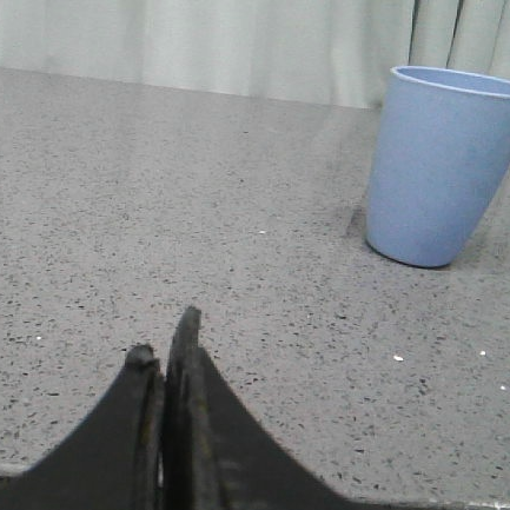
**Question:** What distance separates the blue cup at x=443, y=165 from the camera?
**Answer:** 0.313 m.

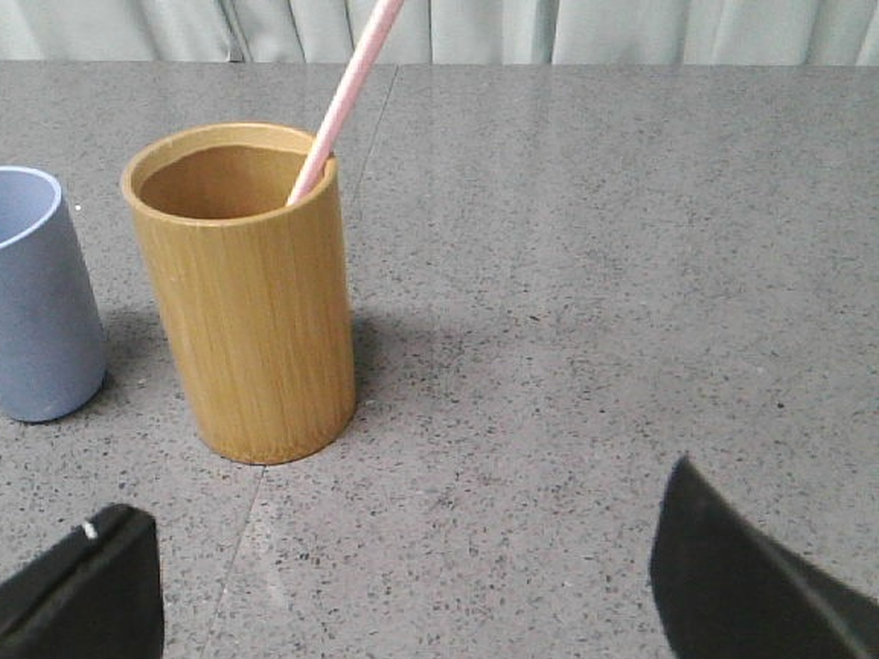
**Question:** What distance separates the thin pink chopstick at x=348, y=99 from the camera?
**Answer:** 0.285 m.

